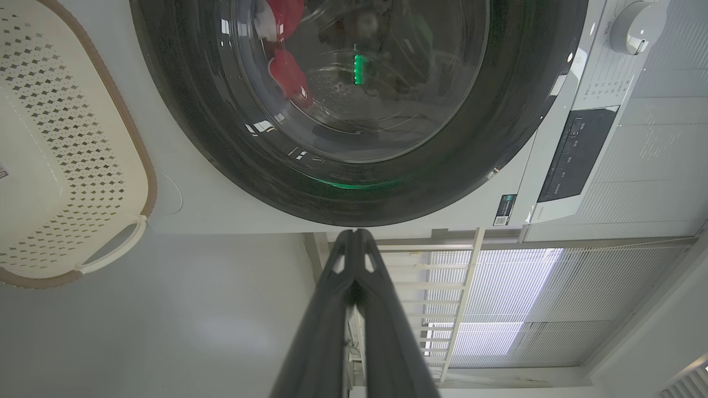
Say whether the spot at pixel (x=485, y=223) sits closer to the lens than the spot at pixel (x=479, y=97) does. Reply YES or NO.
NO.
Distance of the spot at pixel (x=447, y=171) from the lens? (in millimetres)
371 mm.
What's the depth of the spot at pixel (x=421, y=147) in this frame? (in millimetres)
397 mm.
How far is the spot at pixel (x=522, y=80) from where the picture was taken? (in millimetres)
285 mm.
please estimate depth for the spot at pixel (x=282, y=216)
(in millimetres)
486 mm.
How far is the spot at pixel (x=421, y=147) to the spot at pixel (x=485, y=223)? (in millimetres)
177 mm.
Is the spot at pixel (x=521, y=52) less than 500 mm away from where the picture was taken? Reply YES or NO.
YES.
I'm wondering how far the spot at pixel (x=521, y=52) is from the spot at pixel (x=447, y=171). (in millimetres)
158 mm.
